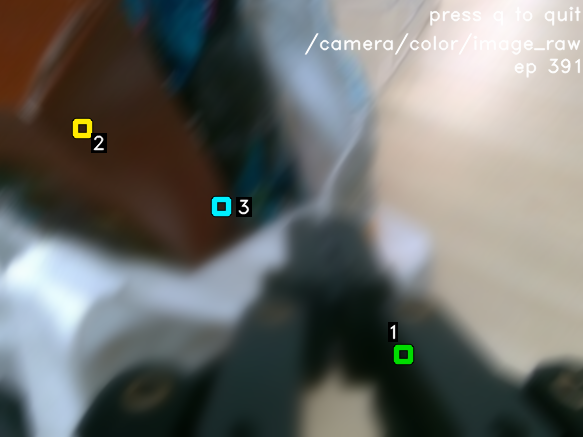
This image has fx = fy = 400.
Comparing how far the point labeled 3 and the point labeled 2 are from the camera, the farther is the point labeled 3.
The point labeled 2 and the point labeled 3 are 9 cm apart.
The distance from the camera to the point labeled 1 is 6 cm.
